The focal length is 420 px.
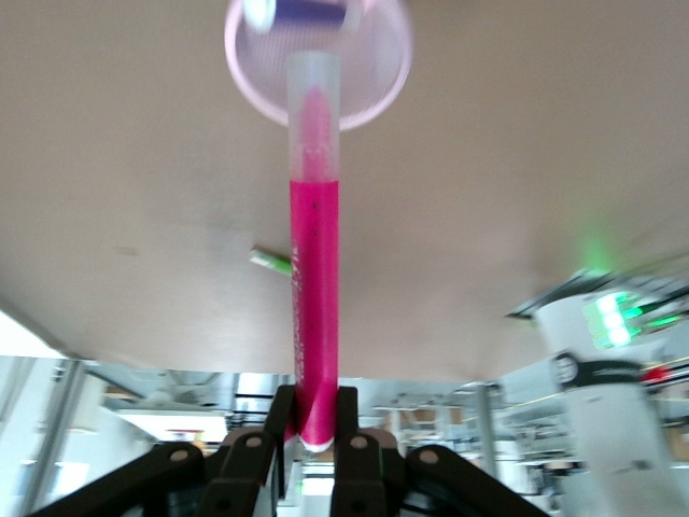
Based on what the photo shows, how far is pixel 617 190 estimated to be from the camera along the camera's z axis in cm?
44.1

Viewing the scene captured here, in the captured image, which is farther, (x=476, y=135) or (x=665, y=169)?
(x=665, y=169)

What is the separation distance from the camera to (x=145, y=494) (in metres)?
0.097

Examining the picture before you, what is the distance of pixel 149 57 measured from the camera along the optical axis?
1.009 ft

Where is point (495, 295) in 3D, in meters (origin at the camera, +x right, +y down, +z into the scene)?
(0.247, 0.059, 0.692)

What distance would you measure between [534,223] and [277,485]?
464 millimetres

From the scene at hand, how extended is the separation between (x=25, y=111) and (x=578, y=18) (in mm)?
440

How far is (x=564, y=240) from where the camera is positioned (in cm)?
53.4

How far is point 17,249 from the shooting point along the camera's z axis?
0.568m

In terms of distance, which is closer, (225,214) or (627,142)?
(627,142)

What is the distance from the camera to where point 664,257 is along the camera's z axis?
1.879 feet

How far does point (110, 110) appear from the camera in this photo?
1.156 feet

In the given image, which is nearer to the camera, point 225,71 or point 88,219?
point 225,71

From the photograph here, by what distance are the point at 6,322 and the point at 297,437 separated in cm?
96.5

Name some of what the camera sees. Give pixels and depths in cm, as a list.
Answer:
- magenta pen [314,269]: 12.6 cm
- holder [242,75]: 21.2 cm

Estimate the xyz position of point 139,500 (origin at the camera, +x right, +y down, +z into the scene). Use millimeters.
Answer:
(-48, 55, 95)

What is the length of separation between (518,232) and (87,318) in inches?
31.07

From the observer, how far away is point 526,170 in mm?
416
